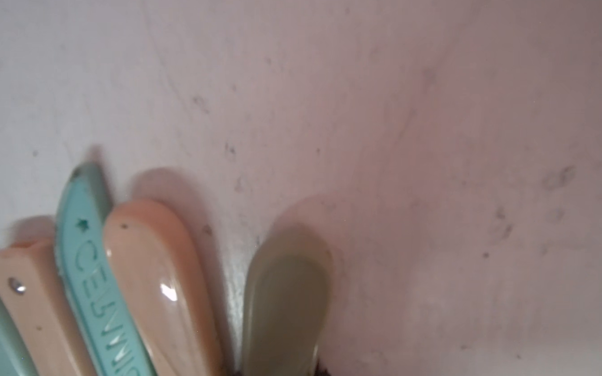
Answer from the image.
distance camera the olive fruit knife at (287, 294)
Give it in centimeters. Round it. Approximately 7cm.
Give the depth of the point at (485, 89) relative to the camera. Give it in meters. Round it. Estimated at 0.07m.
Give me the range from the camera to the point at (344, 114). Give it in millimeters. Looks like 72mm.
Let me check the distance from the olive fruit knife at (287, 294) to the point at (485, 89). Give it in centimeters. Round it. Just about 6cm.
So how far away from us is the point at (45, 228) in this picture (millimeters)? Somewhere near 86mm.
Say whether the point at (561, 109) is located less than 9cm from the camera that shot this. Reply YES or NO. YES
